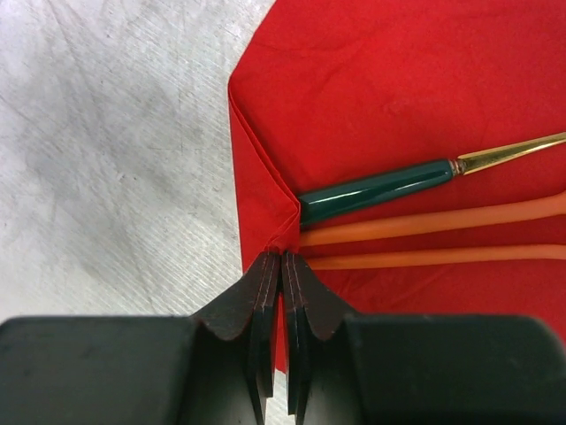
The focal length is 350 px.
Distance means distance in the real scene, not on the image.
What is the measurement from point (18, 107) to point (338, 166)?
18.7 cm

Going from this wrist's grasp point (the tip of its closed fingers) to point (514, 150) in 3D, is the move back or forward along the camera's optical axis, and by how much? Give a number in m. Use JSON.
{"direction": "back", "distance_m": 0.018}

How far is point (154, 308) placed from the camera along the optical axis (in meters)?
0.201

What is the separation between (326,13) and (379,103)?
43mm

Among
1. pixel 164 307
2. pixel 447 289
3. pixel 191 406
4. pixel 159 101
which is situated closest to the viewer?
pixel 191 406

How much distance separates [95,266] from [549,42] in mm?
243

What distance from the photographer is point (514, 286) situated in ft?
0.469

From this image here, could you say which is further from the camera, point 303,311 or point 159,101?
point 159,101

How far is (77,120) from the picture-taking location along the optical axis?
0.189 m

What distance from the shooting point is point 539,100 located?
12.9 cm

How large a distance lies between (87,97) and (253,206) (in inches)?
4.30

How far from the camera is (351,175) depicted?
0.499 ft

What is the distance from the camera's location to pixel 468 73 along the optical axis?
13.3cm

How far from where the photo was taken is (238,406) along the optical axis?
6.2 cm

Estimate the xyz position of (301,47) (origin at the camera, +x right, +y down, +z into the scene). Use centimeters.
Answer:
(0.8, -7.0, 14.8)

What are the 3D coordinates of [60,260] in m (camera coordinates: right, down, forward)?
(-0.137, 0.031, 0.214)

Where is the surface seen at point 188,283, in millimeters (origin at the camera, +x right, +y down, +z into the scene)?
(-51, 40, 190)

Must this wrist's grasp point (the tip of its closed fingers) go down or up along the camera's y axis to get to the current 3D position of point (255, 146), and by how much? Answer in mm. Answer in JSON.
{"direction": "up", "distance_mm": 49}

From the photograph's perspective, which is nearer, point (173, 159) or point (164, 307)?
point (173, 159)

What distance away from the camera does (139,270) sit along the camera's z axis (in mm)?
198

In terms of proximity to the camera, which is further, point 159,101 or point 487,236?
point 159,101

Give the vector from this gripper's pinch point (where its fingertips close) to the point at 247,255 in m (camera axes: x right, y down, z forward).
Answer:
(-0.014, 0.003, 0.026)

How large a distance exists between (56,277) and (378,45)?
225 mm

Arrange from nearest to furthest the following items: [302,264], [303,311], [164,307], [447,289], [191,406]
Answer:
1. [191,406]
2. [303,311]
3. [302,264]
4. [447,289]
5. [164,307]

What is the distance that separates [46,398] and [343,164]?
13.7 cm

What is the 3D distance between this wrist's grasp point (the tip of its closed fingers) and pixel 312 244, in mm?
20

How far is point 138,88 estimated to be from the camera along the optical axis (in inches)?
6.88
